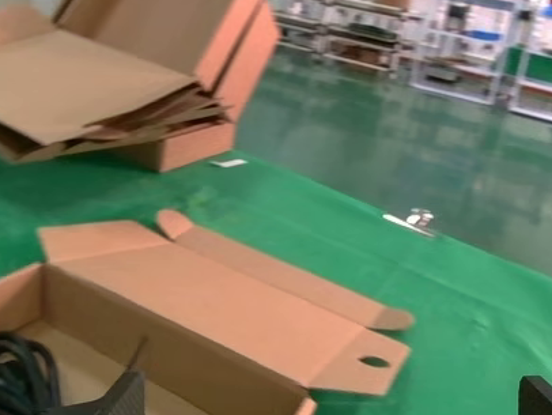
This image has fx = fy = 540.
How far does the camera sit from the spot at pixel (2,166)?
It's roughly 27.2 in from the lens.
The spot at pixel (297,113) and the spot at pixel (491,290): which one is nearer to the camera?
The spot at pixel (491,290) is closer to the camera.
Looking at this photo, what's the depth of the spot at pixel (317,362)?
That's 15.7 in.
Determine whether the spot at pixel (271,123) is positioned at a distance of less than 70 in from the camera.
Nope
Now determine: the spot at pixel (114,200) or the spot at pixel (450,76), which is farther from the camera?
It's the spot at pixel (450,76).
